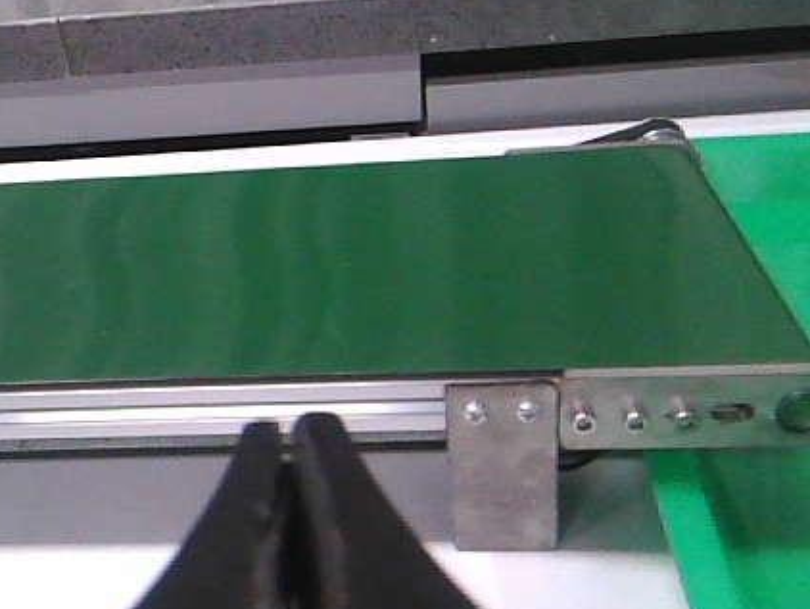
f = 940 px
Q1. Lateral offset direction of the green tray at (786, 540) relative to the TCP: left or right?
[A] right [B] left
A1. A

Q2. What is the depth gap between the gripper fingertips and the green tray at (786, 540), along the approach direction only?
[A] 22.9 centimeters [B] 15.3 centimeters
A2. B

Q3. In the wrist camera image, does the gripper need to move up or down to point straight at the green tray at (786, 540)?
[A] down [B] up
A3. A

